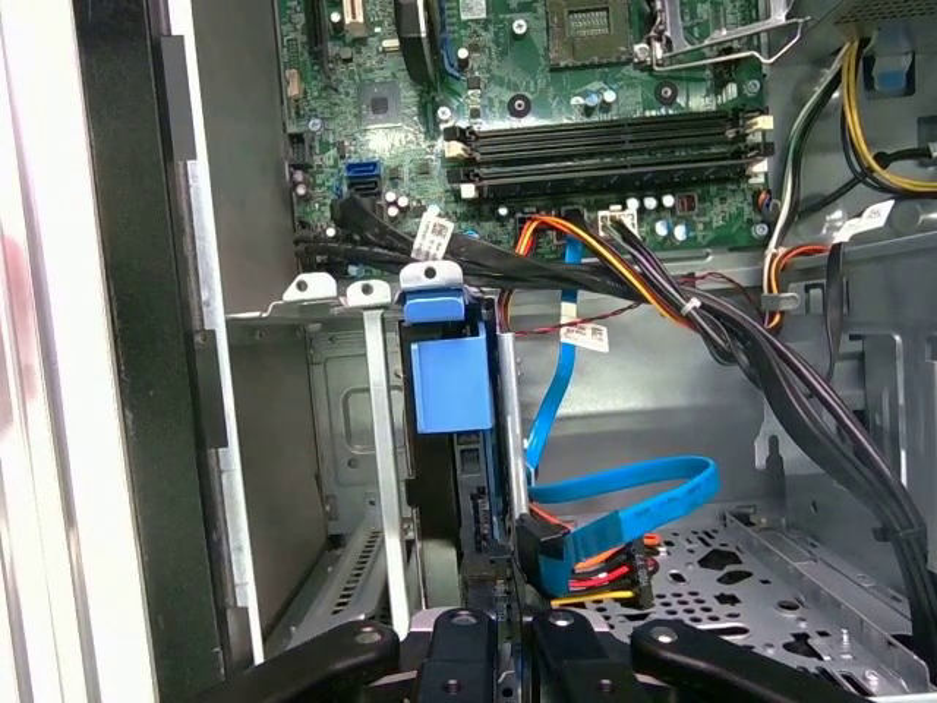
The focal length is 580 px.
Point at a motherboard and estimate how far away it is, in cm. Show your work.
Position in the image: (486, 113)
Edges: (286, 125), (769, 125)
Span in pixels = 769 - 286 = 483 px
True span ~ 24.0 cm
Depth = focal length * true span / span in pixels = 580 * 24.0 / 483 = 28.8 cm
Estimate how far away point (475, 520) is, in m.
0.172
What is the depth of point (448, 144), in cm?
28.2
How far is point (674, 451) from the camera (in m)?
0.321
